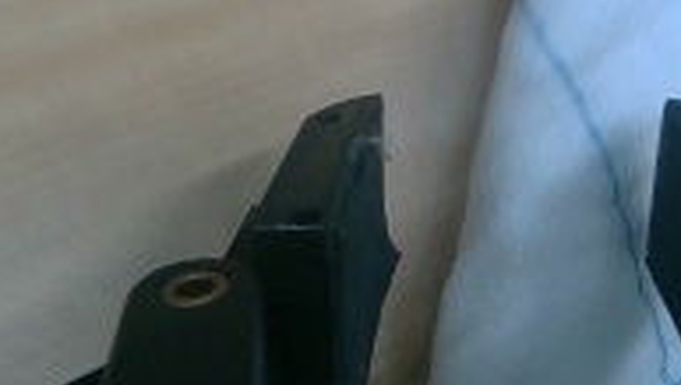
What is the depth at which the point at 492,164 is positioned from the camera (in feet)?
0.357

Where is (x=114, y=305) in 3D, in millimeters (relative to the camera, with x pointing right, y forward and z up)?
(-32, 118, -16)

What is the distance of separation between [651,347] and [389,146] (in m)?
0.054

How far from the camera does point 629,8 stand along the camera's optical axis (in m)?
0.120

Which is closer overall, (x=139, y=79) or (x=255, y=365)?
(x=255, y=365)

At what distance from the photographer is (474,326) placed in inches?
3.85

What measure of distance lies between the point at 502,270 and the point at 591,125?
28 millimetres

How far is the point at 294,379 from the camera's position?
3.12 inches

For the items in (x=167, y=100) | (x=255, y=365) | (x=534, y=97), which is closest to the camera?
(x=255, y=365)

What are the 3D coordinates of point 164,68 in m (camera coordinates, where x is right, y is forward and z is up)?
(-0.029, 0.134, 0.021)

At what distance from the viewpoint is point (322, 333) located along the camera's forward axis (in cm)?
7.8

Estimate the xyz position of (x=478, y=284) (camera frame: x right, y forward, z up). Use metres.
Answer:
(0.018, 0.100, -0.012)

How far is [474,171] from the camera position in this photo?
11.2 centimetres

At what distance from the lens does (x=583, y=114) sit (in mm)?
111

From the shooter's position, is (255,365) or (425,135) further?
(425,135)

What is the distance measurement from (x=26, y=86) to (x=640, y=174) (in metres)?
0.098

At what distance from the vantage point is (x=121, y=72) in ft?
0.438

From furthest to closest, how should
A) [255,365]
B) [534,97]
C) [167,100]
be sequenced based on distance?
[167,100] > [534,97] > [255,365]

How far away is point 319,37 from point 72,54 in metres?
0.041

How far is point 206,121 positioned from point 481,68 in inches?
1.95

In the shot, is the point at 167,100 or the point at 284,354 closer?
the point at 284,354

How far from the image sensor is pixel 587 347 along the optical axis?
0.318ft
